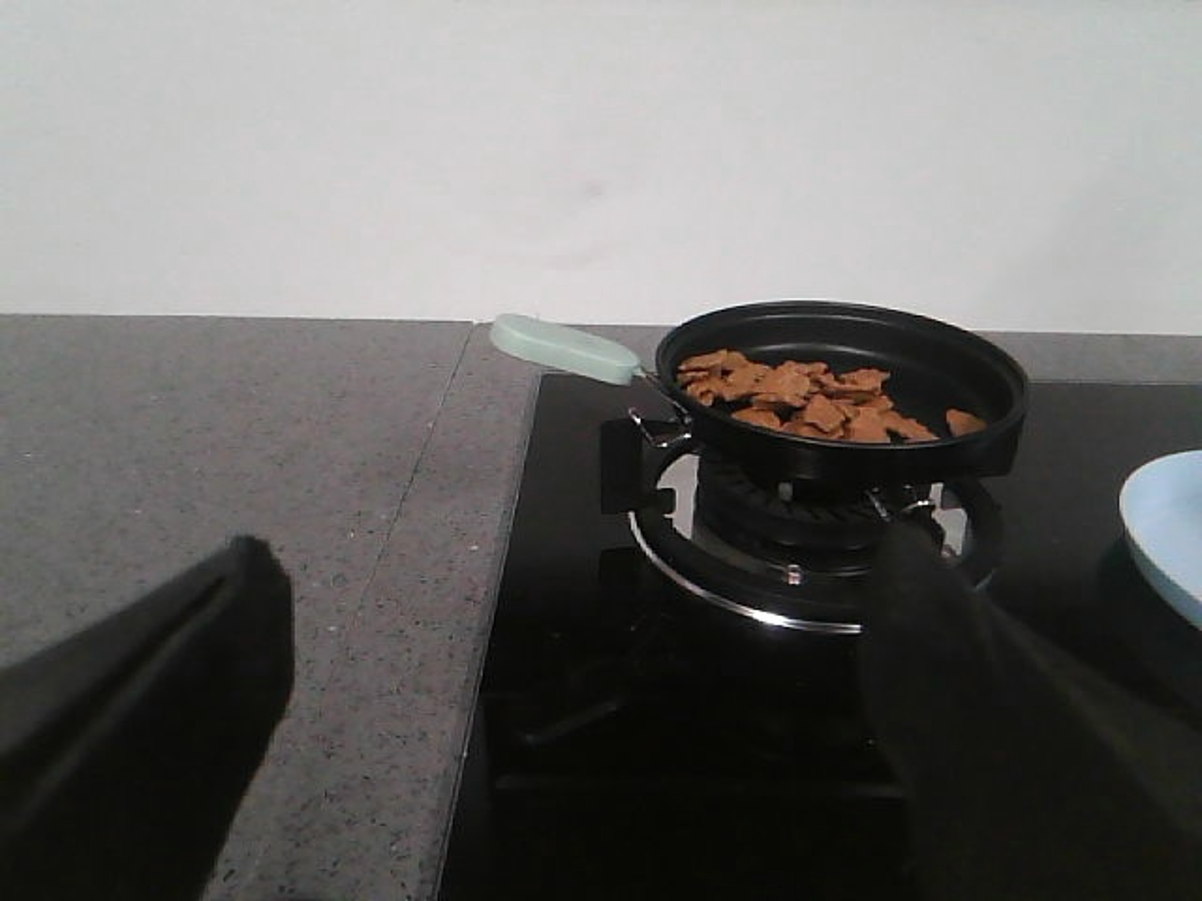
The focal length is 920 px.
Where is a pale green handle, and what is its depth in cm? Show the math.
Pixel: (566, 348)
Opposite edges: (491, 328), (641, 369)
Span in pixels = √((641 - 491)² + (369 - 328)²) = 156 px
Actual span ≈ 6.6 cm
Distance = focal length · actual span / span in pixels = 920 · 6.6 / 156 = 38.9 cm
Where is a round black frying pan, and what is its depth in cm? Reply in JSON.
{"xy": [941, 366], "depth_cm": 46.8}
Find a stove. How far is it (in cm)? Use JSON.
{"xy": [669, 746], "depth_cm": 33.7}
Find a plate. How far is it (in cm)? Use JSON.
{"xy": [1161, 492], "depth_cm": 46.7}
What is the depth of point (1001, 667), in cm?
8.4
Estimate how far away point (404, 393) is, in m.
0.60
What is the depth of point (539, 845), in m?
0.30
